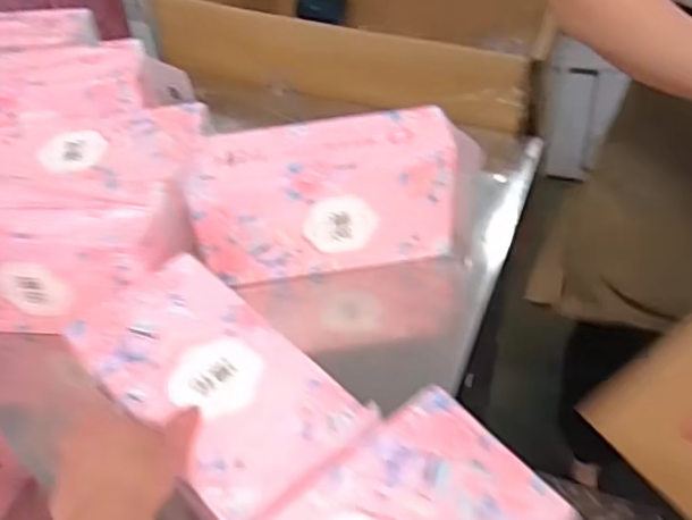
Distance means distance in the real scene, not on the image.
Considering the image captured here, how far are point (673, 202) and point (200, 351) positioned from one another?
49.9 centimetres

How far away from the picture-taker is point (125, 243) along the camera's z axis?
0.62m

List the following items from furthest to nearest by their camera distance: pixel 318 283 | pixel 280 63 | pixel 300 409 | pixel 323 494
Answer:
1. pixel 280 63
2. pixel 318 283
3. pixel 300 409
4. pixel 323 494

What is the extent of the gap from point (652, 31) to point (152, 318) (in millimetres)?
477

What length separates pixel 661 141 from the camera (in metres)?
0.71

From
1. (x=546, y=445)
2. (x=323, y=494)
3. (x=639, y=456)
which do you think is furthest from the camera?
(x=546, y=445)

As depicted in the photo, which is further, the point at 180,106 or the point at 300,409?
the point at 180,106

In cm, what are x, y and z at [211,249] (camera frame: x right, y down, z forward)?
(-13.1, -1.1, 68.8)

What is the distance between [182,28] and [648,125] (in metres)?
0.64

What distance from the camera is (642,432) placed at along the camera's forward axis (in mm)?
581

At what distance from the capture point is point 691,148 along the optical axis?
68.7cm

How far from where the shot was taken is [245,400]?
53.1 centimetres

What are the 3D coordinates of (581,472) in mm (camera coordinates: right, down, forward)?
(434, 392, 1301)

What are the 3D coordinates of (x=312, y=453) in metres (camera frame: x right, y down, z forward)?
(-0.023, 0.135, 0.491)

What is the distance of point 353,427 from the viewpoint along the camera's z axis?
500 mm

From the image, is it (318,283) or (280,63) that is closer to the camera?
(318,283)

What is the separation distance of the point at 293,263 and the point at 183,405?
229 mm

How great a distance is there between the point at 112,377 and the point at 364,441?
21.0 centimetres

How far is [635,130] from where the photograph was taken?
73.3 cm

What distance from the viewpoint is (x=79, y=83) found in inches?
30.79

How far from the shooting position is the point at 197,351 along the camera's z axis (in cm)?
56.6

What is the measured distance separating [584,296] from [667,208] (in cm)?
17.7

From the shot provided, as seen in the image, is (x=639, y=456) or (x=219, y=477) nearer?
(x=219, y=477)
